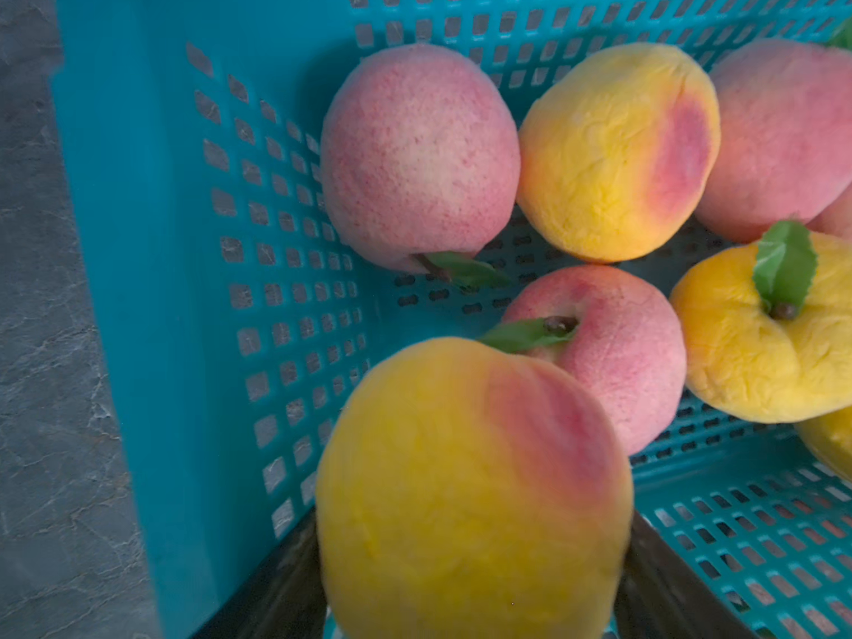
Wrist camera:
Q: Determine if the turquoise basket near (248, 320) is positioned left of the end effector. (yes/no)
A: Yes.
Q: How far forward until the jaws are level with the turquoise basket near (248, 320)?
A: Close to 1.8 centimetres.
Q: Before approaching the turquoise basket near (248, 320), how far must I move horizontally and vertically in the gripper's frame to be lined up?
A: You'd move 5.3 centimetres to the left and 4.4 centimetres up.
